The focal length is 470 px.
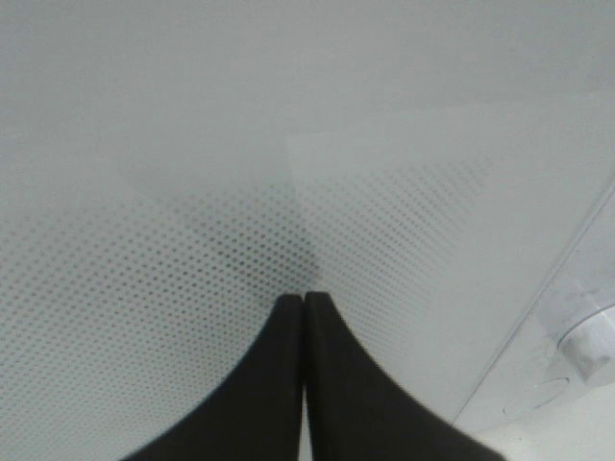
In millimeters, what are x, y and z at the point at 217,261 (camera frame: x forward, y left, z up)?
(116, 21, -13)

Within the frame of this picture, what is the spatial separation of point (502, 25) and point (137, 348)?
116mm

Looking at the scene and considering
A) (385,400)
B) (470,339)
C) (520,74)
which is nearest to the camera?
(385,400)

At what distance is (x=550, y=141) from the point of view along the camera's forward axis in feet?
0.440

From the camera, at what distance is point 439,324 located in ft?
0.569

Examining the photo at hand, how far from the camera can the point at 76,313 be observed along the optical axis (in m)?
0.109

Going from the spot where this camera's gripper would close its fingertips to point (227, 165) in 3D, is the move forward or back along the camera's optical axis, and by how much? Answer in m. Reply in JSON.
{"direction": "back", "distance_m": 0.019}

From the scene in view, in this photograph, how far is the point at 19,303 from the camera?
4.02 inches

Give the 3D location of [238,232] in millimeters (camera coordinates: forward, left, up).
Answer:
(113, 16, -6)

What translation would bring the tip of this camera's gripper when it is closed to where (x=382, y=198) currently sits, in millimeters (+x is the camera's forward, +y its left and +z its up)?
(3, -20, 35)

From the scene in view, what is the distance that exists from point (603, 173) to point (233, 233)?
4.69 inches

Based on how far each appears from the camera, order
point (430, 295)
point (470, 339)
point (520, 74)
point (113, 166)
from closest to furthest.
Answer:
point (113, 166) < point (520, 74) < point (430, 295) < point (470, 339)

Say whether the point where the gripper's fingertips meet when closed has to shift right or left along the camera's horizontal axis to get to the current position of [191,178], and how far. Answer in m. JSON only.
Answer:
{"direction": "left", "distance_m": 0.024}

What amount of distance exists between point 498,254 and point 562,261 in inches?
1.37

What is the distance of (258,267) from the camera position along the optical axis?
122mm

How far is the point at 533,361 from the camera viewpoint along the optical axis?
0.752ft

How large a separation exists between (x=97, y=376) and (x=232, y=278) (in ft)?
0.139

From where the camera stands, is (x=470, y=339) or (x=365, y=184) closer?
(x=365, y=184)

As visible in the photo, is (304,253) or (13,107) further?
(304,253)

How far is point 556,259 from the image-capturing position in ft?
0.569

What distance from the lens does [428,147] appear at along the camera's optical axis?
0.120m

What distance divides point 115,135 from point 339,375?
0.060 m

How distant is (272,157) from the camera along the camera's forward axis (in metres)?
0.105

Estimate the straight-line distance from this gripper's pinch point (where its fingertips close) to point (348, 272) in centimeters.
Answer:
2.4

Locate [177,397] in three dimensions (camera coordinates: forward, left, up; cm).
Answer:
(13.6, 3.7, -5.3)

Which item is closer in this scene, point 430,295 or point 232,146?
point 232,146
